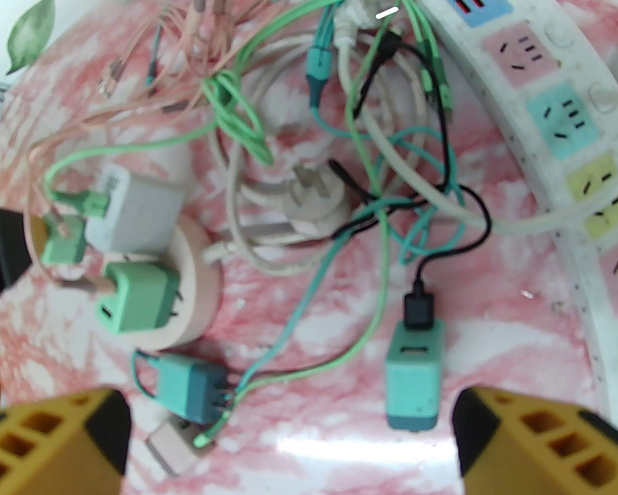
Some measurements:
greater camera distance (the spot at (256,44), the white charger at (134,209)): the spot at (256,44)
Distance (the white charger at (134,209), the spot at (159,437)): 174 mm
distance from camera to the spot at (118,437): 83 mm
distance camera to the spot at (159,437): 244 mm
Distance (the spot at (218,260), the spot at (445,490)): 220 mm
